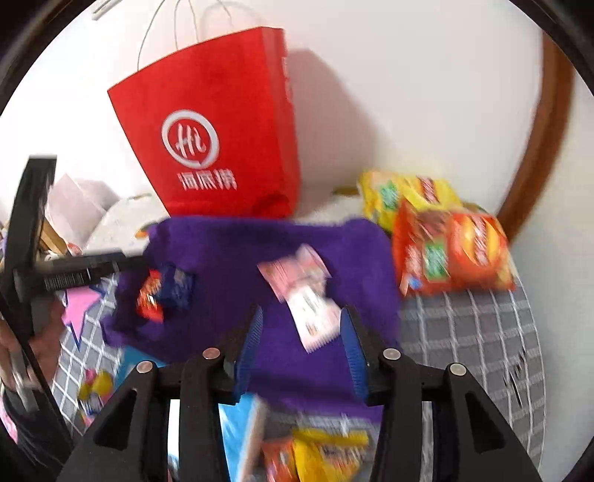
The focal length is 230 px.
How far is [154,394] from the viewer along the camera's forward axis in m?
0.051

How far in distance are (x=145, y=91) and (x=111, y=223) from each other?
0.366m

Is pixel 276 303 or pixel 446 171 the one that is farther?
pixel 446 171

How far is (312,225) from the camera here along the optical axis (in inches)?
11.41

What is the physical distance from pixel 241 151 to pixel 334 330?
8.85 inches

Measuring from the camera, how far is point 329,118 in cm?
31.2

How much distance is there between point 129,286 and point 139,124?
22.1 centimetres

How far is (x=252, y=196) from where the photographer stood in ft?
0.978

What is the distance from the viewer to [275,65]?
183 mm

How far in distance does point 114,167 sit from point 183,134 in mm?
363

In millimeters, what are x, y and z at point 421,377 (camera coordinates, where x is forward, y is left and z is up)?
(64, -42, -44)

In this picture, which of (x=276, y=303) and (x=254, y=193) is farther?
(x=254, y=193)

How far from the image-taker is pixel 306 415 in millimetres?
180

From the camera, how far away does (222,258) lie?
0.302m

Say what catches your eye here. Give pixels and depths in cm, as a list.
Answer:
- cloth [229, 251]: 30.5 cm
- pink-and-white packet [304, 293]: 24.0 cm

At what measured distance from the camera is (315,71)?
0.254 meters

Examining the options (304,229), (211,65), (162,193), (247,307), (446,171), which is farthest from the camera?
(446,171)

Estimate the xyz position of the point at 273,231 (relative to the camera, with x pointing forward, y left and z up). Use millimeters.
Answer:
(297, 37, 27)
